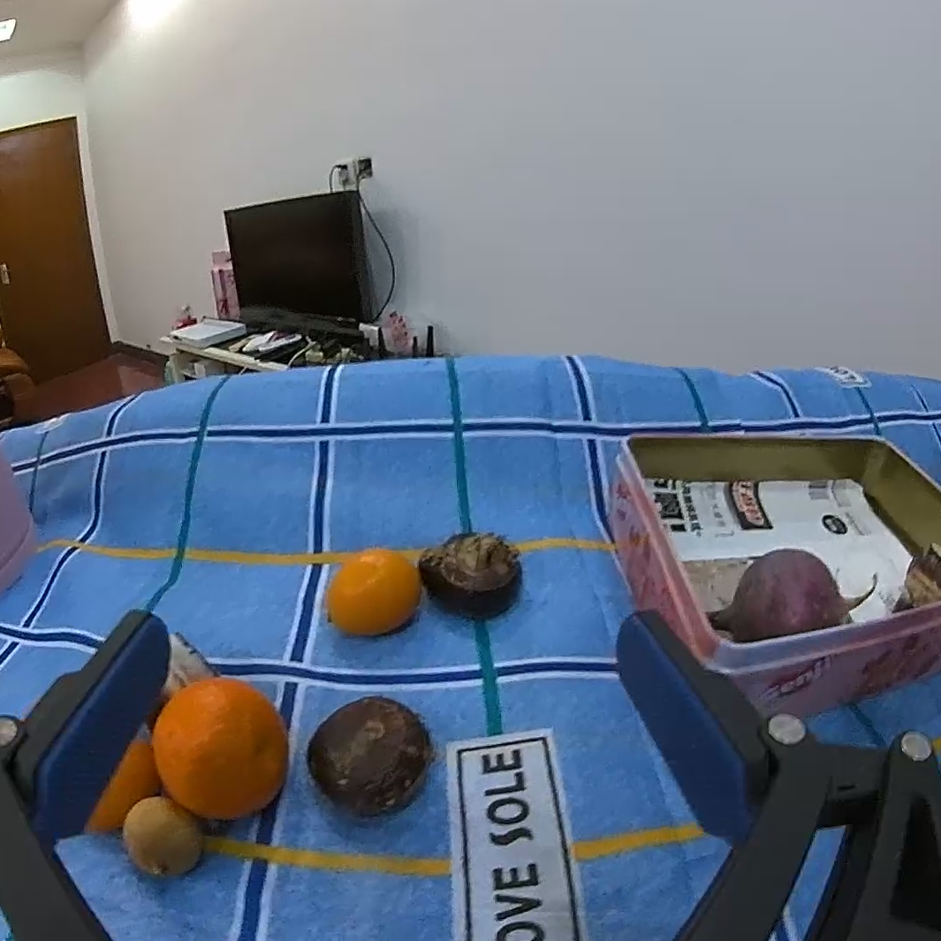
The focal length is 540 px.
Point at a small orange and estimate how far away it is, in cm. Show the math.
Pixel: (374, 593)
Opposite edges: (324, 593), (422, 593)
Size in the image = 422 − 324 = 98 px
True size ≈ 4.2 cm
Depth = focal length × true size ÷ size in the image = 540 × 4.2 ÷ 98 = 23.1 cm
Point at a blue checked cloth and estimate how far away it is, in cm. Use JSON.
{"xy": [275, 476], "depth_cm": 30.6}
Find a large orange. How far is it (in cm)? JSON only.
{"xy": [222, 750], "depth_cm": 13.6}
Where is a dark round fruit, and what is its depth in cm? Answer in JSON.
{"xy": [369, 756], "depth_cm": 14.8}
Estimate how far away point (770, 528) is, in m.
0.251
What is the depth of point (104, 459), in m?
0.329
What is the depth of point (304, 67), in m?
1.600
